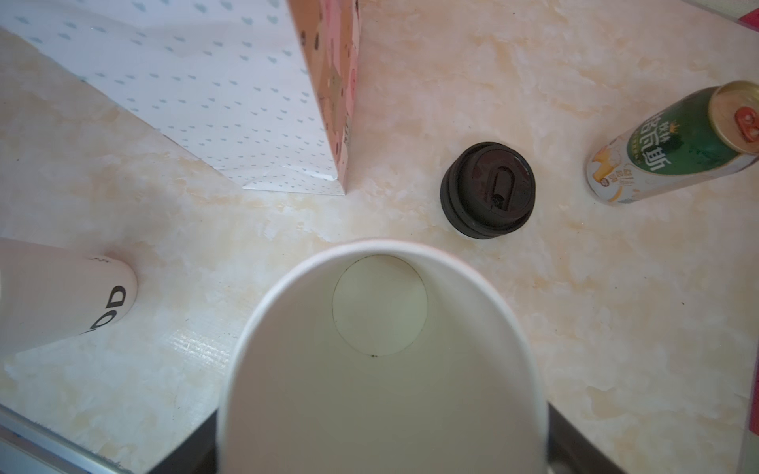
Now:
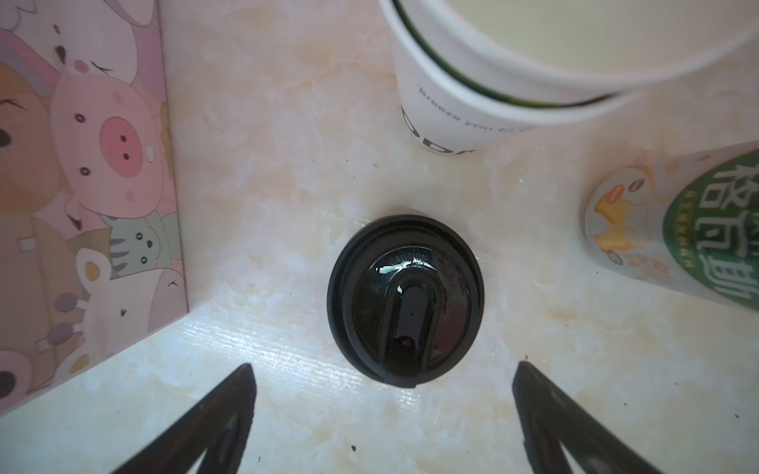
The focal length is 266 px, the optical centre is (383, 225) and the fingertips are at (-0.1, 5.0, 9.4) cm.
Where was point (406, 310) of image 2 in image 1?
[500, 181]
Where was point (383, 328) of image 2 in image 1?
[489, 188]
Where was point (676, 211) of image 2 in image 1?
[632, 140]
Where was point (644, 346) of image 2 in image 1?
[623, 252]
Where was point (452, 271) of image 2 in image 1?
[520, 171]
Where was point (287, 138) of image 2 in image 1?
[420, 105]
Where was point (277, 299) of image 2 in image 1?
[403, 194]
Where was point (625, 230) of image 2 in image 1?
[609, 161]
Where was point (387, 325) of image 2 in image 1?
[491, 186]
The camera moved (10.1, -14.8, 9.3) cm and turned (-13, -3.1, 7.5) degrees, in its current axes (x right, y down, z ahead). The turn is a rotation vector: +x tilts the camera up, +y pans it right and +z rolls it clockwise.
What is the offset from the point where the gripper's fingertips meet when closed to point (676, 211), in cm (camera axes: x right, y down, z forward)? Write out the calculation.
Same point in image 1: (632, 140)
Lens distortion: small
Corrected for the turn = (632, 140) rotated by (13, 3.1, -7.5) degrees = (676, 18)
Parallax in y = 18 − 211 = -193 px
Pixels from centre = 18 − 225 = -207 px
Depth = (focal length × move down − pixels from centre × move ahead) / parallax = (266 × (-14.8) − (-207) × 9.3) / (-193) = (-3936.8 − (-1925.1)) / (-193) = -2011.7 / (-193) = 10.4 cm
Right of the camera = (x − centre x) × depth / focal length = (676 − 383) × 10.4 / 266 = 11.5 cm
Down from the camera = (y − centre y) × depth / focal length = (211 − 225) × 10.4 / 266 = -0.5 cm
Offset = (right, down, depth) − fingertips = (11.5, -0.5, 10.4) − (-0.1, 5.0, 9.4) = (11.6, -5.5, 1.0) cm
Is that point where the fingertips would close? no
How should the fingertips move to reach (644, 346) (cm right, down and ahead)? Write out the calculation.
Same point in image 1: (623, 252)
Lens distortion: small
Corrected for the turn = (623, 252) rotated by (13, 3.1, -7.5) degrees = (652, 156)
Parallax in y = 156 − 346 = -190 px
Pixels from centre = 156 − 225 = -69 px
Depth = (focal length × move down − pixels from centre × move ahead) / parallax = (266 × (-14.8) − (-69) × 9.3) / (-190) = (-3936.8 − (-641.7)) / (-190) = -3295.1 / (-190) = 17.3 cm
Right of the camera ≈ 17.0 cm
Down from the camera ≈ 7.5 cm
Offset = (right, down, depth) − fingertips = (17.0, 7.5, 17.3) − (-0.1, 5.0, 9.4) = (17.1, 2.5, 7.9) cm
Is that point where the fingertips would close? no
